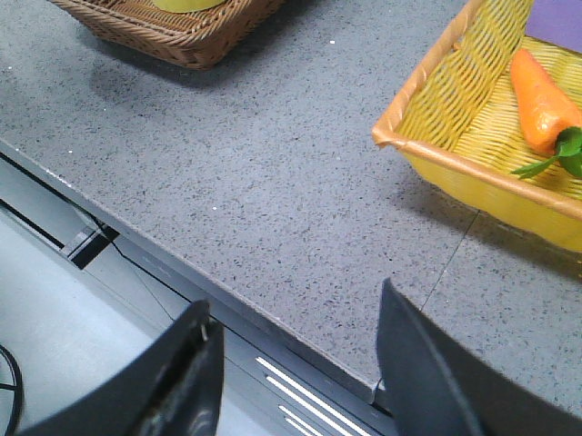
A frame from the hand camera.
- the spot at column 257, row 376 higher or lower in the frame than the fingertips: lower
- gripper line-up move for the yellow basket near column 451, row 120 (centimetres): right by 12.5, up by 1.0
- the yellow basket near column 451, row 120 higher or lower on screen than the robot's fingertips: higher
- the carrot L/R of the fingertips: right
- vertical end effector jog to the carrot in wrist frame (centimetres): up by 1.7
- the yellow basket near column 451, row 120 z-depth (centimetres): 35.8
